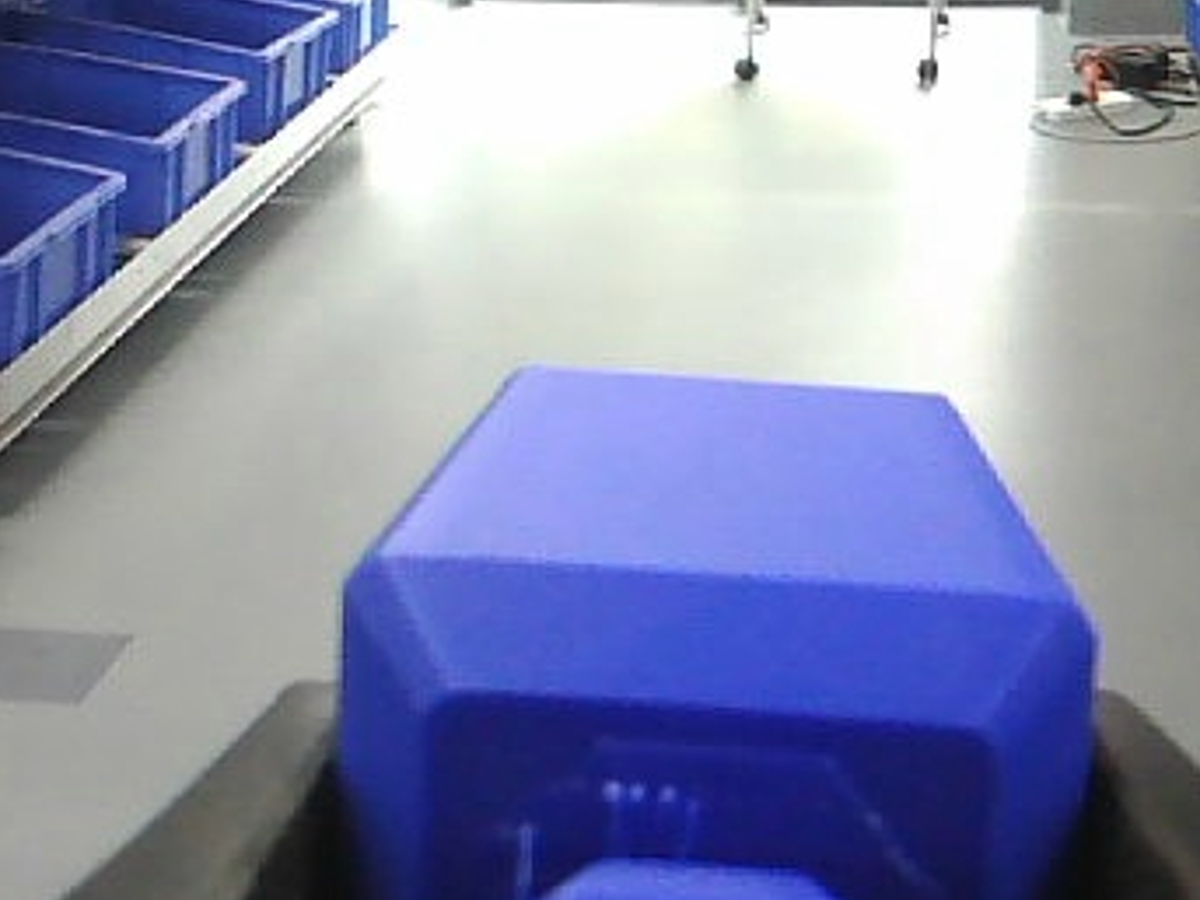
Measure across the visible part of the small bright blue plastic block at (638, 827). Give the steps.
Physical span ≈ 4.3 cm
Edge pixels: (333, 807), (1076, 858)
Span in pixels = √((1076 − 333)² + (858 − 807)²) = 745 px
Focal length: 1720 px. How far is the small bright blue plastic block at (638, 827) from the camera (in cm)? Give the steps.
Depth = focal length × physical span ÷ span in pixels = 1720 × 4.3 ÷ 745 = 9.9 cm
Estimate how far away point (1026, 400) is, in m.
2.53
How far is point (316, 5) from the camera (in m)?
3.28
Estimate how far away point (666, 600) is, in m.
0.10
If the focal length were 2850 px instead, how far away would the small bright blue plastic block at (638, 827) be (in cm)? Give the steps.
Depth = focal length × physical span ÷ span in pixels = 2850 × 4.3 ÷ 745 = 16.4 cm
